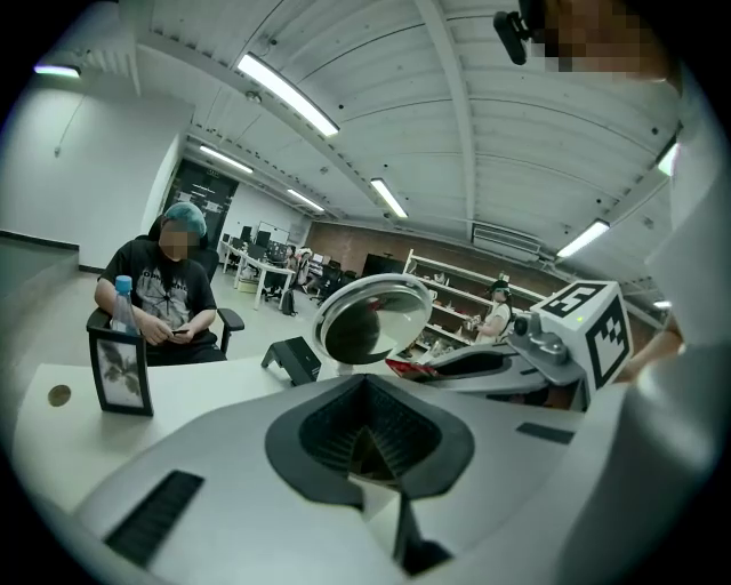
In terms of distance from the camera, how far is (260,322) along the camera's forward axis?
7.675ft

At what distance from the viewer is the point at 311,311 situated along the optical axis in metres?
3.695

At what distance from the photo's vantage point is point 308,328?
9.267 feet

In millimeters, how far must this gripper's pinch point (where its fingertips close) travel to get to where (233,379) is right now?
455

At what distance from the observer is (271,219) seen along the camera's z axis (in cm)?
452.8

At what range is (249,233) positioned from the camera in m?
3.417

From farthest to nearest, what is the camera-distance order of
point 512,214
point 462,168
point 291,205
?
point 291,205 > point 512,214 > point 462,168

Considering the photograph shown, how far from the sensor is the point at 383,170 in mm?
2565

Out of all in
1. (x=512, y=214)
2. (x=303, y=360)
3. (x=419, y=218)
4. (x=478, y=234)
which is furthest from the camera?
(x=419, y=218)

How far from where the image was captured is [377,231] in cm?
482.6

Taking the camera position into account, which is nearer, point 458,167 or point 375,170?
point 458,167

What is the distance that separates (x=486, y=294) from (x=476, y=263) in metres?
0.771

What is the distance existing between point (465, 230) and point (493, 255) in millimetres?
881

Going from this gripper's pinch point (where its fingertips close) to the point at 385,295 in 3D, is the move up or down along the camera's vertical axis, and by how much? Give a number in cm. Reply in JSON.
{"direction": "up", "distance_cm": 5.1}

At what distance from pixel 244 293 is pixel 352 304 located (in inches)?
152.60

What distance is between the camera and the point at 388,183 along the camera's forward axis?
291.4 centimetres

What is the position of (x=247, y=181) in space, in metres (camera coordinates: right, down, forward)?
(-3.230, -3.041, 3.679)

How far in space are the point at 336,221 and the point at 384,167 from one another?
288.1 cm

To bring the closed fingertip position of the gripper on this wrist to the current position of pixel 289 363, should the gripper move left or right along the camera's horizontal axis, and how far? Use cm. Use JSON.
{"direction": "left", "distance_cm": 20.8}

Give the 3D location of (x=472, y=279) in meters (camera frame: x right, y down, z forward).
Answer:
(2.360, -0.285, 3.460)

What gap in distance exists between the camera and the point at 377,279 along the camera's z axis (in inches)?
5.71

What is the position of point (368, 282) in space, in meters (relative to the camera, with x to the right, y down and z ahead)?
(0.002, -0.008, 0.145)

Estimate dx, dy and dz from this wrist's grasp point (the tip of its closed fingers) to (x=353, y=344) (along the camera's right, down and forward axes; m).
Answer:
(-0.021, 0.003, 0.069)

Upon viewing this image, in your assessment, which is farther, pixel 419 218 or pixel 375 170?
pixel 419 218

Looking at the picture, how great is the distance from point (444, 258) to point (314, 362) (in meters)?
4.210

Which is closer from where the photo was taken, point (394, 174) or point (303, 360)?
point (303, 360)

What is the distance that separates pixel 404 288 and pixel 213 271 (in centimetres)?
119.7
